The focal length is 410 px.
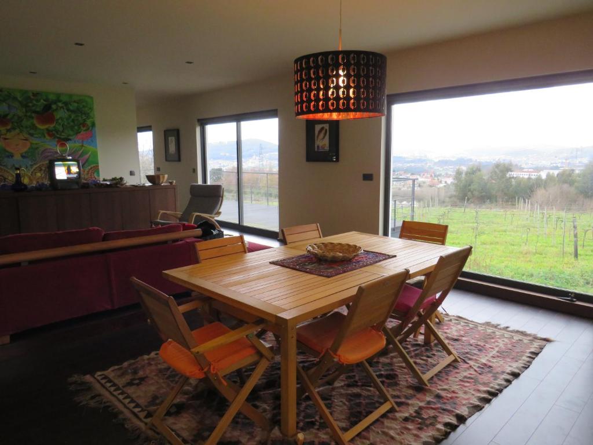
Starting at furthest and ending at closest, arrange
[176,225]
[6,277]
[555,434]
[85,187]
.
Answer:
[85,187]
[176,225]
[6,277]
[555,434]

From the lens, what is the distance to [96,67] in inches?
225

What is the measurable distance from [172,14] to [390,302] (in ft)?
10.3

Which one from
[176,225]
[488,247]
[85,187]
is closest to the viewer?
[176,225]

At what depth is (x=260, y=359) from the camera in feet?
6.74

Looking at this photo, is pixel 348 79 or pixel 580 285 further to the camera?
pixel 580 285

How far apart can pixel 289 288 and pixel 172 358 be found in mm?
680

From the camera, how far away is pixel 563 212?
3.93m

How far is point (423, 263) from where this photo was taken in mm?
2680

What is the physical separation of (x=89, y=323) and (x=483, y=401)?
9.20 ft

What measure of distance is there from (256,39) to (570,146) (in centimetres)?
326

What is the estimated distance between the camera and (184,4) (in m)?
3.42

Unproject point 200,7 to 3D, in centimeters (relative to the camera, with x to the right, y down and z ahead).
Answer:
(-80, -181, 347)

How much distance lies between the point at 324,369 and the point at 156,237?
1952 mm

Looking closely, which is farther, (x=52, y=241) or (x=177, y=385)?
(x=52, y=241)

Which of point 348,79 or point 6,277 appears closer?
point 348,79

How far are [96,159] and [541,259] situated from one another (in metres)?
6.79

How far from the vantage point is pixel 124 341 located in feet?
10.2

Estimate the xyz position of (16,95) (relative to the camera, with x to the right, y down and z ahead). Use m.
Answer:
(-4.25, -1.92, 6.29)

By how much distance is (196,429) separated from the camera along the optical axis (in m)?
2.11

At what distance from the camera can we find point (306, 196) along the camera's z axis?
6.23 metres

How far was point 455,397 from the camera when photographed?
7.89 ft

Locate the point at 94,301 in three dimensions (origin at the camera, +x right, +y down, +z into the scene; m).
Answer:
(-1.55, 0.61, 3.17)
